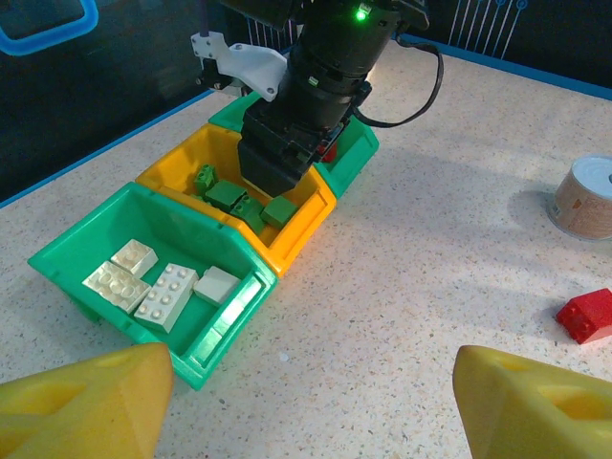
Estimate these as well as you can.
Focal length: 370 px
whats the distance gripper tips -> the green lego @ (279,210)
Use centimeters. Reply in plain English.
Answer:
The gap from the gripper tips to the green lego @ (279,210) is around 33.2cm.
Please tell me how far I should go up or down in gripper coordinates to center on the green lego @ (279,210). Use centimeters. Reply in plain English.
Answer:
The up/down offset of the green lego @ (279,210) from the tool axis, in the gripper frame, is 10.0cm down.
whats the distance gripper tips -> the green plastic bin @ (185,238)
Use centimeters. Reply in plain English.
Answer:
The gap from the gripper tips to the green plastic bin @ (185,238) is around 30.6cm.
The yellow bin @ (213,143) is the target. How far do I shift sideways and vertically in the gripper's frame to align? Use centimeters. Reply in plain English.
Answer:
To line the gripper up with the yellow bin @ (213,143) in its own frame, it should move 11.9cm left and 3.9cm down.
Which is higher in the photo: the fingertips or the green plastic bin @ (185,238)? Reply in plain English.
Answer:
In the photo, the green plastic bin @ (185,238) appears higher than the fingertips.
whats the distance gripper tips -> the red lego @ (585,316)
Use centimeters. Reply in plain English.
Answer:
The gap from the gripper tips to the red lego @ (585,316) is around 33.2cm.
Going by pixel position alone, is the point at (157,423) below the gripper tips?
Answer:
Yes.
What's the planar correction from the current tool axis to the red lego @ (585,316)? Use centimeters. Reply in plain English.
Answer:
To center the red lego @ (585,316) on the tool axis, the gripper moves 23.7cm right and 13.9cm down.
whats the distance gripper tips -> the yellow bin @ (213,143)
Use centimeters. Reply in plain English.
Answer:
The gap from the gripper tips to the yellow bin @ (213,143) is around 39.4cm.
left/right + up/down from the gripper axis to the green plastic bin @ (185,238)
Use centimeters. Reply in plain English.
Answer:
The alignment correction needed for the green plastic bin @ (185,238) in the gripper's own frame is 12.6cm left and 10.5cm down.
